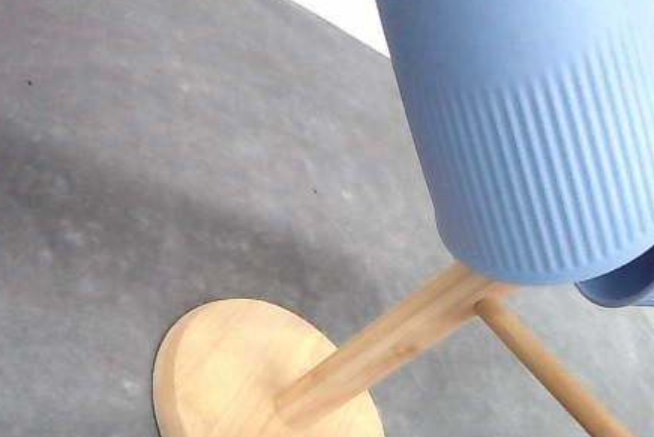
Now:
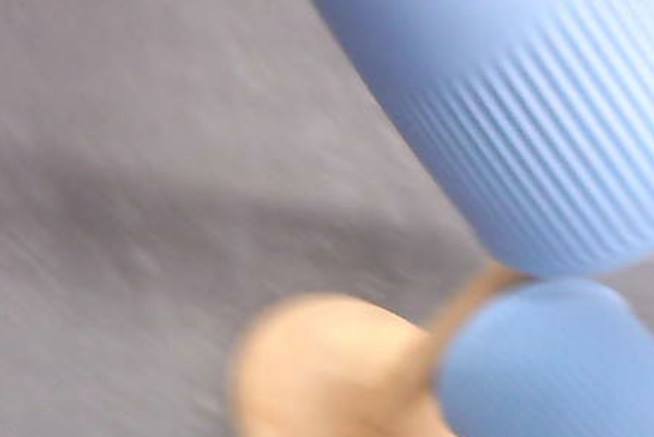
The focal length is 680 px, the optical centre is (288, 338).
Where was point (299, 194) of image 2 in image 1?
[223, 198]
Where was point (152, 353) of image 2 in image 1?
[74, 326]
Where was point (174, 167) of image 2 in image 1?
[105, 146]
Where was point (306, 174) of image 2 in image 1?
[230, 181]
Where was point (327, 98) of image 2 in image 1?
[252, 114]
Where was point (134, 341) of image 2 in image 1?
[56, 311]
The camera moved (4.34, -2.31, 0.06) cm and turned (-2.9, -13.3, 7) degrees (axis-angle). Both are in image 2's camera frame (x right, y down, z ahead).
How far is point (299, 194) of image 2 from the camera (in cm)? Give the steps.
Same point in image 1: (223, 198)
Lens distortion: small
Corrected for the turn = (223, 198) rotated by (2.9, 13.3, -7) degrees = (362, 161)
Disparity in x = 362 − 299 = 63 px
Pixels from centre = 362 − 288 = 74 px
Depth = (focal length × move right − pixels from centre × move ahead) / disparity = (680 × 4.34 − 74 × 0.06) / 63 = (2951.2 − 4.44) / 63 = 2946.76 / 63 = 46.8 cm
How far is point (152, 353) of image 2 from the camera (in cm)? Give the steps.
Same point in image 1: (74, 326)
Lens distortion: small
Corrected for the turn = (74, 326) rotated by (2.9, 13.3, -7) degrees = (236, 308)
Disparity in x = 236 − 152 = 84 px
Pixels from centre = 236 − 288 = -52 px
Depth = (focal length × move right − pixels from centre × move ahead) / disparity = (680 × 4.34 − (-52) × 0.06) / 84 = (2951.2 − (-3.12)) / 84 = 2954.32 / 84 = 35.2 cm
